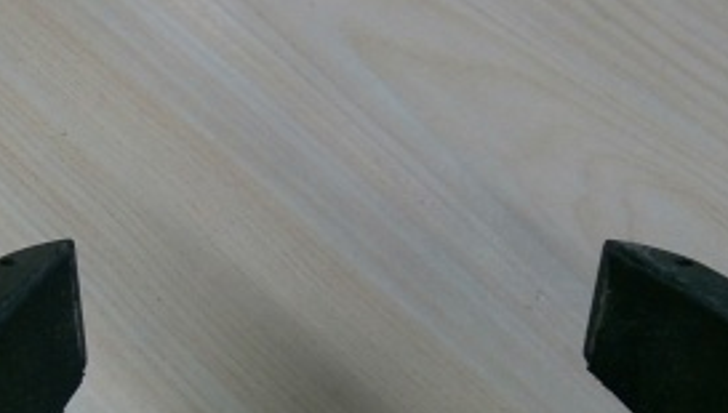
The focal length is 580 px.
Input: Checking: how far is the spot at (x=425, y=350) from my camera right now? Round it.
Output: 6 in.
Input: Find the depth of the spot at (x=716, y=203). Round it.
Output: 7 in.
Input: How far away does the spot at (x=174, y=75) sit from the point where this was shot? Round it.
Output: 6 in.
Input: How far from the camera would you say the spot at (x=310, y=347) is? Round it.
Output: 6 in.
